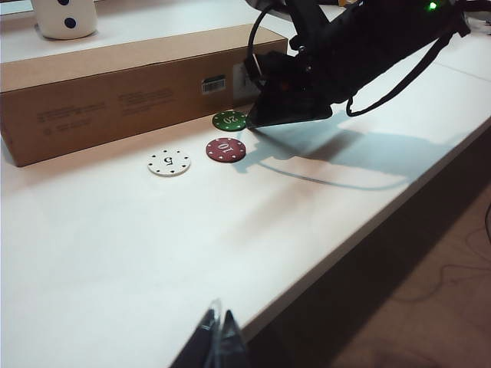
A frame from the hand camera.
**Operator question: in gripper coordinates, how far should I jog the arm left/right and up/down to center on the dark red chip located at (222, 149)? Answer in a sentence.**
Move the gripper 2.1cm left and 5.2cm down.

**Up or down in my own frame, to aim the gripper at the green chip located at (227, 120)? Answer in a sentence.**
Go down.

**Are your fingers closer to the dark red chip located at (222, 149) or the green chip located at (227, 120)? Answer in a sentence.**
I'd say the dark red chip.

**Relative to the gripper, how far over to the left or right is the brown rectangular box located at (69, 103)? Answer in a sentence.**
My estimate is 14.7cm left.

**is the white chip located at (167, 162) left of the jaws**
yes

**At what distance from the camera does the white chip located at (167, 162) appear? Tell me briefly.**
Close to 31.2cm.

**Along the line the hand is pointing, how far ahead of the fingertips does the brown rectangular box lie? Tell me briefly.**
22.5cm along the approach axis.

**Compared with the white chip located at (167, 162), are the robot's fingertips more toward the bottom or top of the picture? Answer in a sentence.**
The robot's fingertips are nearer the bottom of the picture than the white chip located at (167, 162).

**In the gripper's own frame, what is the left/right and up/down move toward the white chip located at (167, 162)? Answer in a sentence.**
Move 6.9cm left and 5.5cm down.

